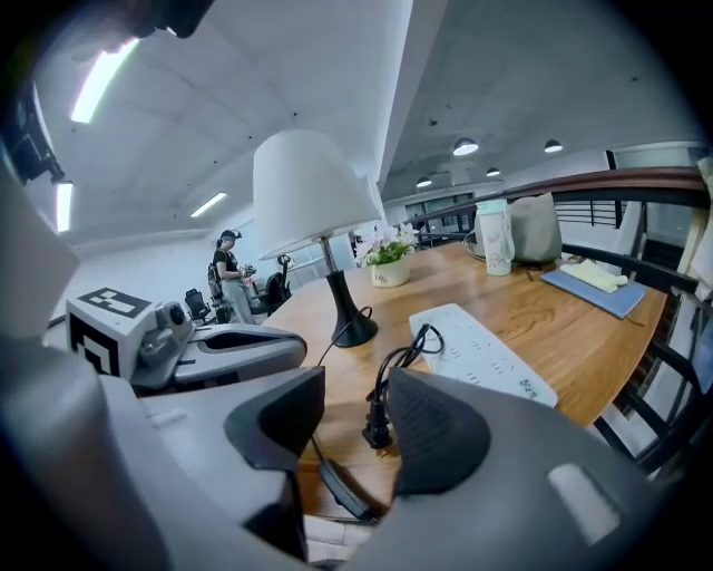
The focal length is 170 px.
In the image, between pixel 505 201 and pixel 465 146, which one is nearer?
pixel 505 201

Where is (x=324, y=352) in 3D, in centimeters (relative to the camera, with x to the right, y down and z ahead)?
(-5.9, 12.8, 30.2)

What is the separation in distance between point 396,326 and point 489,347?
0.178 metres

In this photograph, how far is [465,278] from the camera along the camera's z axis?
16.68 inches

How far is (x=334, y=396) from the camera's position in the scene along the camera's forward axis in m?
0.202

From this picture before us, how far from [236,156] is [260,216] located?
173.67 inches

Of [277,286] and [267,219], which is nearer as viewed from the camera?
[267,219]

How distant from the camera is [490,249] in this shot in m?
0.364

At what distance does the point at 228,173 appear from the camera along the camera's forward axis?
9.942 feet

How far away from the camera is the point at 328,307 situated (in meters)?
0.533

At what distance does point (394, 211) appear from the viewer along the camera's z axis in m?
5.258

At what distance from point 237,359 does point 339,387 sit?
0.524 ft

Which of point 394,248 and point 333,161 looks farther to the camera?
point 394,248

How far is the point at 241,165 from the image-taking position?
2984mm

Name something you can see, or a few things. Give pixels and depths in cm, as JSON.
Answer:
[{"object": "small flower vase", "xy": [390, 268], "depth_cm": 51.7}, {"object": "strip", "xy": [479, 351], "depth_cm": 16.1}]

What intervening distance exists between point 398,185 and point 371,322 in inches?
227.00

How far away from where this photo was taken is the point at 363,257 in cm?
51.0

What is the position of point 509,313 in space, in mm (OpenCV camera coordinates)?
(266, 50, 231)
